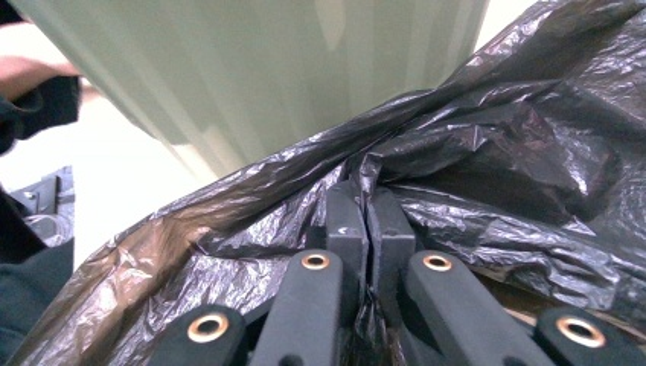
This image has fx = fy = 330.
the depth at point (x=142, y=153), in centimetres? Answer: Depth: 28.3 cm.
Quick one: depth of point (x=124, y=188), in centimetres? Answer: 26.1 cm from the camera.
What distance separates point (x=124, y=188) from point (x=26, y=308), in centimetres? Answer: My estimate is 15.7 cm.
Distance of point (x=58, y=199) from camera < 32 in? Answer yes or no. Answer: no
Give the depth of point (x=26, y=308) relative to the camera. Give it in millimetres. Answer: Point (x=26, y=308) sits about 295 mm away.
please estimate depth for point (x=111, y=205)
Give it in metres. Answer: Around 0.251 m.
